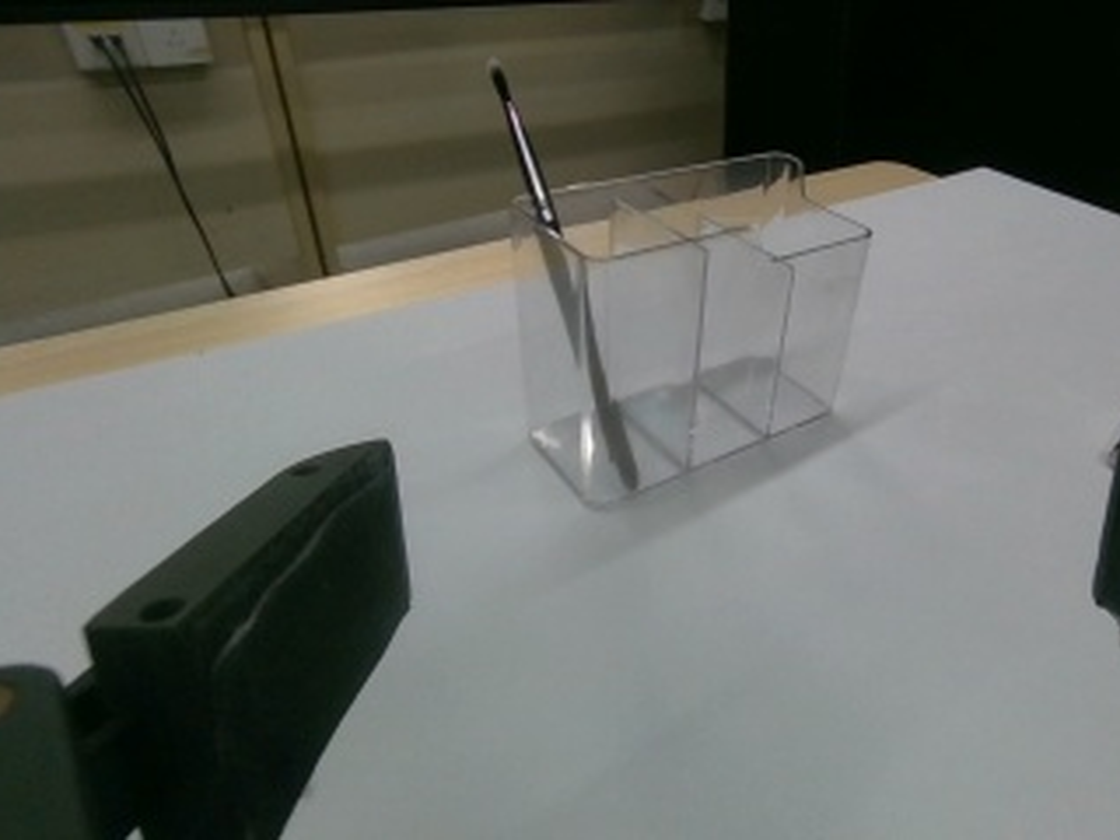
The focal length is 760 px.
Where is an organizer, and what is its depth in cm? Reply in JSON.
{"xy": [687, 292], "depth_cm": 25.1}
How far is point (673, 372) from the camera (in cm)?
26.7
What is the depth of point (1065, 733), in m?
0.218
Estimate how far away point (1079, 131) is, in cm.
108.0
